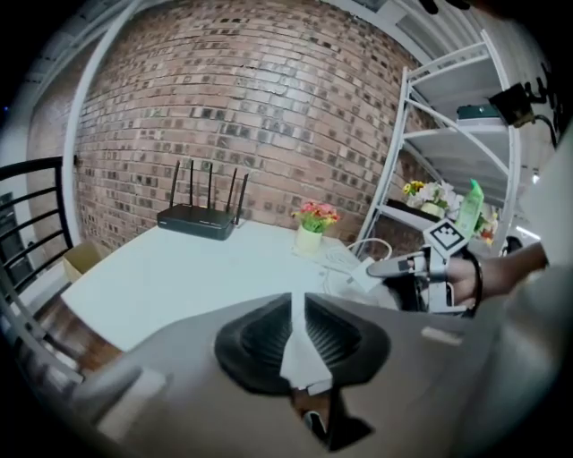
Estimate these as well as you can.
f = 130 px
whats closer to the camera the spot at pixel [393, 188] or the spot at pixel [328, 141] The spot at pixel [328, 141]
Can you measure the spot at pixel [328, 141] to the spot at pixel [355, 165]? Approximately 0.184 m
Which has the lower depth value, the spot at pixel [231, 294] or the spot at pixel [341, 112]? The spot at pixel [231, 294]
